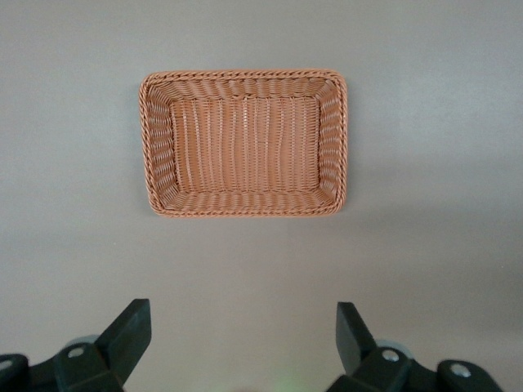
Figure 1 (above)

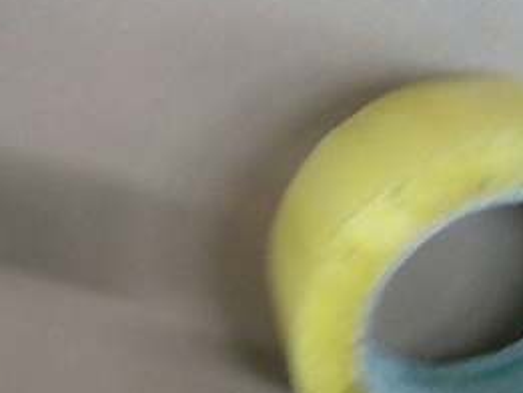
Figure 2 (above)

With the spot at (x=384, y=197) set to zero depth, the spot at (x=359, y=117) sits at 39 millimeters.
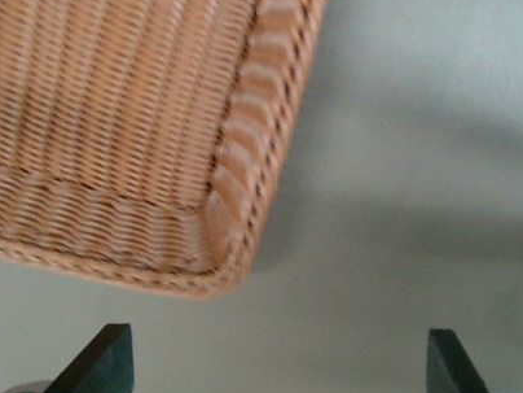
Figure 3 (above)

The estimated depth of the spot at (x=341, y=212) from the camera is 389 millimeters.
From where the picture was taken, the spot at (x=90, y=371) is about 131 millimeters away.
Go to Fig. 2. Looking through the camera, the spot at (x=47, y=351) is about 238 millimeters away.
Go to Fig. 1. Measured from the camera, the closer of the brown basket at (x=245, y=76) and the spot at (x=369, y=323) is the brown basket at (x=245, y=76).
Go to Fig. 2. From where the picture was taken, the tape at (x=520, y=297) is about 244 millimeters away.
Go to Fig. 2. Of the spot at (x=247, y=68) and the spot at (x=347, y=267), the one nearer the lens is the spot at (x=347, y=267).
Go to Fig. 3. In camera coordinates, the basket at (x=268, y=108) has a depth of 303 millimeters.
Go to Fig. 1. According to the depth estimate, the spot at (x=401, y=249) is 631 millimeters from the camera.
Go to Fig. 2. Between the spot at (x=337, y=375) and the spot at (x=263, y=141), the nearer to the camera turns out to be the spot at (x=337, y=375).
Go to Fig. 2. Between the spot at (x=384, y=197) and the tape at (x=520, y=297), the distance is 87 millimeters.
